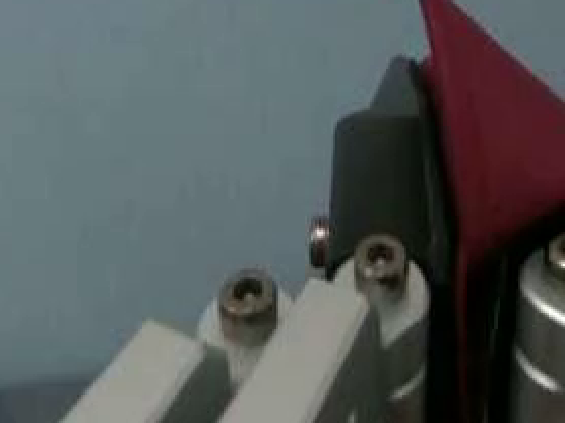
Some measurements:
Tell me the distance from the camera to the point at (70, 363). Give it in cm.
About 51.5 cm.
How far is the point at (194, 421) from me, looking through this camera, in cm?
About 7.8 cm.
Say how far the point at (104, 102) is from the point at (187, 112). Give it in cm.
About 5.3 cm.
